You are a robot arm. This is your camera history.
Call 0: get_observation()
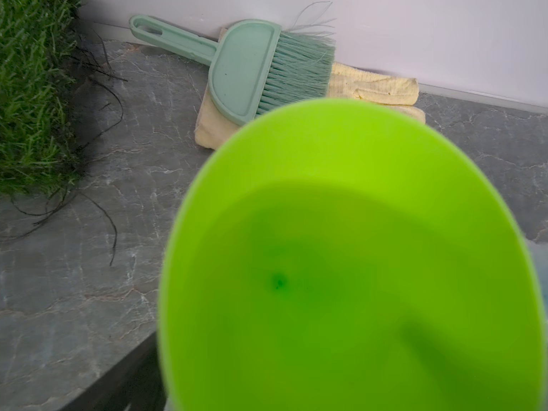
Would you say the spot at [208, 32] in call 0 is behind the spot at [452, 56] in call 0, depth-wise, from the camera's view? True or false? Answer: False.
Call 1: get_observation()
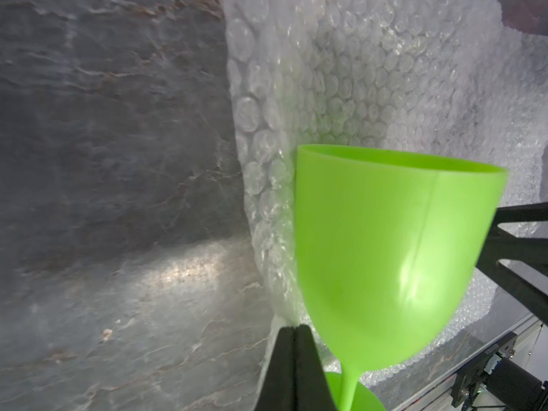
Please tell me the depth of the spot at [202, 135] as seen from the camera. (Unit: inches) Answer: 4.3 in.
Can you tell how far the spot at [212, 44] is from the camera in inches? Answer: 4.0 in.
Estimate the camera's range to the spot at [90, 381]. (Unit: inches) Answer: 4.6 in.
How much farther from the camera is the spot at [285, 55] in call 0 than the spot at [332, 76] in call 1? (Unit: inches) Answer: 5.1 in.
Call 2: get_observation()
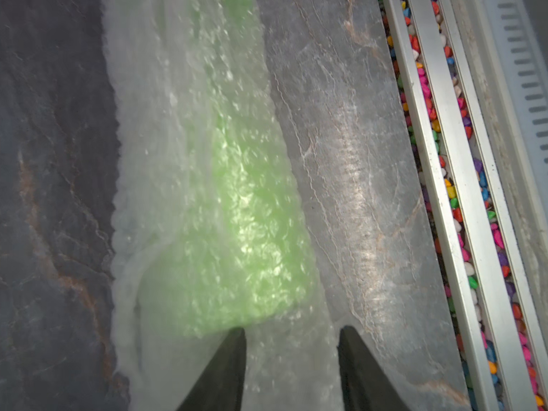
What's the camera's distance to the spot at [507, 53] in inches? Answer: 7.9 in.
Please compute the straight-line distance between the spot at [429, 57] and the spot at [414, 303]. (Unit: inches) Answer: 7.7 in.
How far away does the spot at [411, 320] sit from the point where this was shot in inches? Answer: 6.7 in.
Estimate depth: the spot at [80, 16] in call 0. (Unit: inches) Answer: 9.2 in.
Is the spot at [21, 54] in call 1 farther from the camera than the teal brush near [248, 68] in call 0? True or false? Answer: False.
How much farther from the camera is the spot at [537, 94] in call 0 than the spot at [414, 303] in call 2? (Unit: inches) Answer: 6.4 in.
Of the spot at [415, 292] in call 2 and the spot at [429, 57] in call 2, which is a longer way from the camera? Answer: The spot at [429, 57] in call 2.
